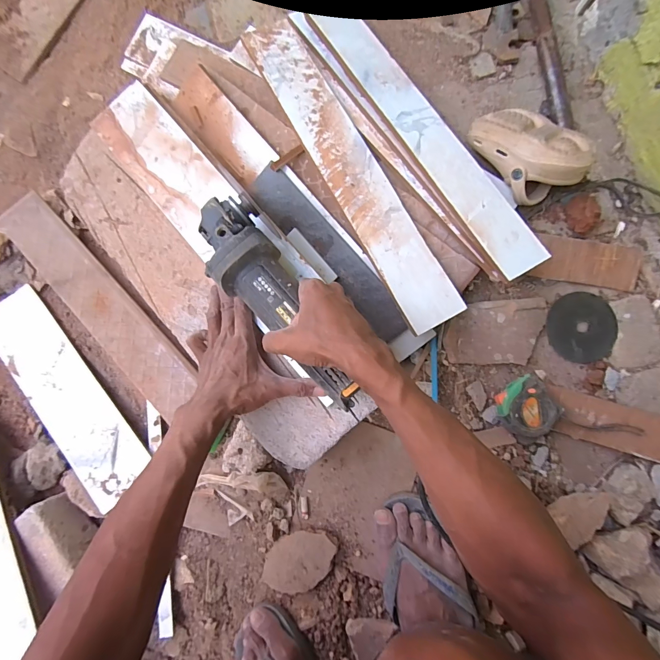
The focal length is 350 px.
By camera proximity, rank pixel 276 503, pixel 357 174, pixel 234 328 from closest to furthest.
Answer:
pixel 234 328 → pixel 357 174 → pixel 276 503

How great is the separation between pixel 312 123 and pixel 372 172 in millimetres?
107

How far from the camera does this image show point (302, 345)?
1.063 feet

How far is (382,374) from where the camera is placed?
0.301m

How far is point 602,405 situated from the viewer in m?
0.472

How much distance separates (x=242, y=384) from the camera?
0.391m

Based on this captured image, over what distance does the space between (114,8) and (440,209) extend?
2.188ft

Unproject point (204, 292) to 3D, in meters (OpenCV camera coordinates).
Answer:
(-0.164, -0.049, 0.457)

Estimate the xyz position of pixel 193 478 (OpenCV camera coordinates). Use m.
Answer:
(-0.133, 0.145, 0.342)

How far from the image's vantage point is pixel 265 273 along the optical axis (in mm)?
365

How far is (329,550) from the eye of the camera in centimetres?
48.8

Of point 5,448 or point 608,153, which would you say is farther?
point 5,448

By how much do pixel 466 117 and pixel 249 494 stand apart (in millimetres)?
647

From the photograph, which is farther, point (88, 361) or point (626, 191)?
point (88, 361)

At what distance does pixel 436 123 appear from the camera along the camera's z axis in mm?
468

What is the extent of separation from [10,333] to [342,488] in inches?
22.92

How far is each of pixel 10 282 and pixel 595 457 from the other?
94.2 centimetres

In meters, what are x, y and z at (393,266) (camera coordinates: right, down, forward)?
(0.082, -0.082, 0.452)

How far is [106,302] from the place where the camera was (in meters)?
0.547

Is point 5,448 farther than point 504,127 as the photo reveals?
Yes

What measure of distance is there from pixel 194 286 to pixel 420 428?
1.093ft

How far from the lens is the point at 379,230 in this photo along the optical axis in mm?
460

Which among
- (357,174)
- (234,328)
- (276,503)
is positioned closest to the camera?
(234,328)
